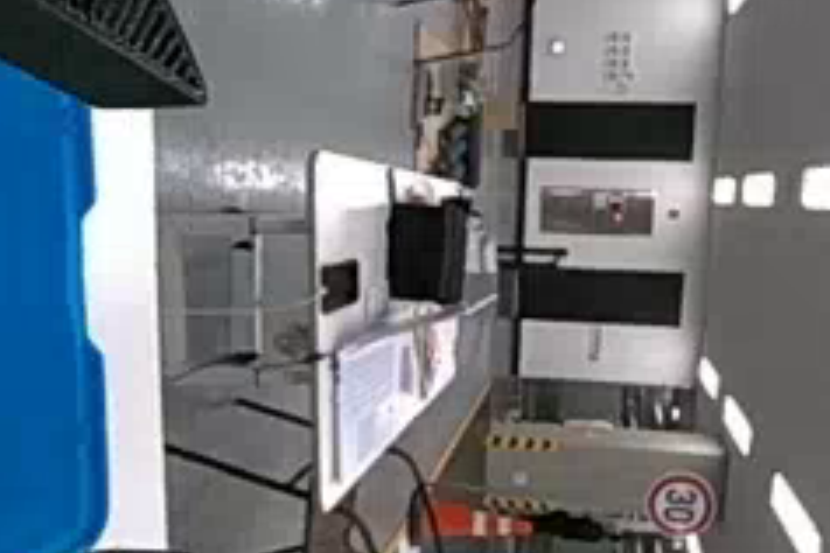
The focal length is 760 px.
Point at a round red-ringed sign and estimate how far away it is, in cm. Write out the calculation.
Pixel: (681, 495)
Edge pixels: (649, 504), (712, 504)
Size in pixels = 712 - 649 = 63 px
Real size: about 40.9 cm
Distance = focal length * real size / size in pixels = 760 * 40.9 / 63 = 493.4 cm
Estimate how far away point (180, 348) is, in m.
1.349
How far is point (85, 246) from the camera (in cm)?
54.5
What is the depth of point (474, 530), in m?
5.061
